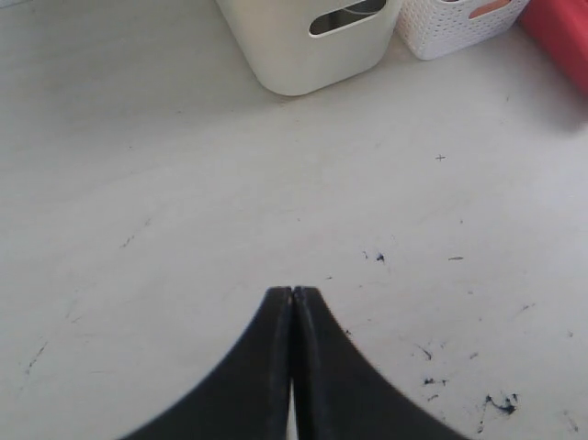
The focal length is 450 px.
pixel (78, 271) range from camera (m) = 0.42
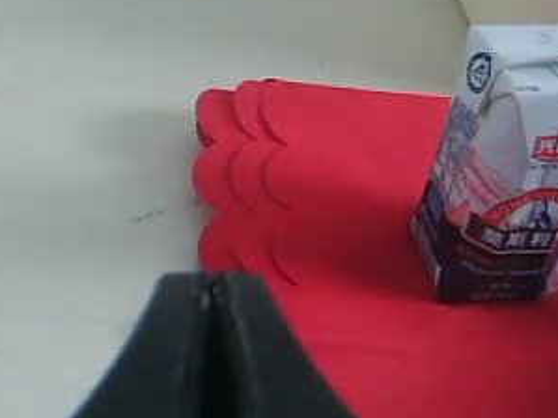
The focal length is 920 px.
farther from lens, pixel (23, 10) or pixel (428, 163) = pixel (23, 10)
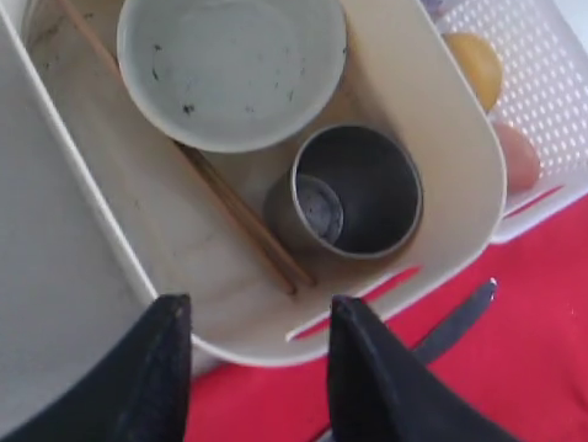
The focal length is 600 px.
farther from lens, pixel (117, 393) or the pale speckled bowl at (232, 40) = pale speckled bowl at (232, 40)
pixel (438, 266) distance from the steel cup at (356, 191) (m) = 0.11
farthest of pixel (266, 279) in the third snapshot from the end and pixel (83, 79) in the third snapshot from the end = pixel (83, 79) in the third snapshot from the end
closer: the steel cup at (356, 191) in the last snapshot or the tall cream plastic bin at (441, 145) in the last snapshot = tall cream plastic bin
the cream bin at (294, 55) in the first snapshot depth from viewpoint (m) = 0.42
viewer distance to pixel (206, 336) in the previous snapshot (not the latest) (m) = 0.10
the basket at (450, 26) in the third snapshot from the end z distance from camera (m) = 0.46
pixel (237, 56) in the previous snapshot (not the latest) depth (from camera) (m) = 0.49
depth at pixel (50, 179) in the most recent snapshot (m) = 0.36
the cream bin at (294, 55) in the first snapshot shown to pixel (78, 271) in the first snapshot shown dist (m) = 0.28
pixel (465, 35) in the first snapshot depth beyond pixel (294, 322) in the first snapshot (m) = 0.40
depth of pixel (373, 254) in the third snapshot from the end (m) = 0.42
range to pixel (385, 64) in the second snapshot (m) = 0.50
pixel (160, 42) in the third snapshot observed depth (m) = 0.35
